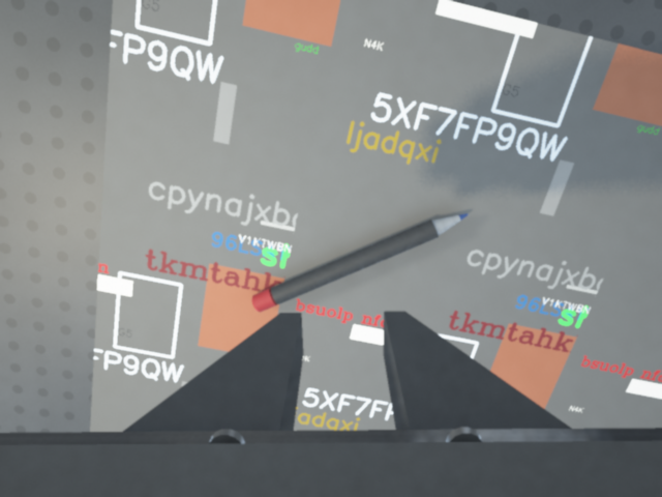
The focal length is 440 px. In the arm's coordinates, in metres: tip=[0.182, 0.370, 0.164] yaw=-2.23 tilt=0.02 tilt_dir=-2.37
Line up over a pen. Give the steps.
Pen: at (354, 262)
Spot straight below the gripper: (337, 229)
Error right in the image ≈ 0.008 m
Error up in the image ≈ -0.014 m
Image right, in the arm's axes = (cos(yaw), sin(yaw)) = (cos(-2.23), sin(-2.23)) = (-0.612, -0.790)
Image up, in the arm's axes = (-sin(yaw), cos(yaw)) = (0.790, -0.612)
Move = error right · image right + error up · image up = 0.008 · (-0.612, -0.790) + (-0.014) · (0.790, -0.612) = (-0.016, 0.002) m
New position = tip + move = (0.182, 0.370) + (-0.016, 0.002) = (0.166, 0.372) m
Length of the move = √((-0.016)² + 0.002²) = 0.016 m
Lined up before moving (within 0.02 m)? 0.016 < 0.02, so yes
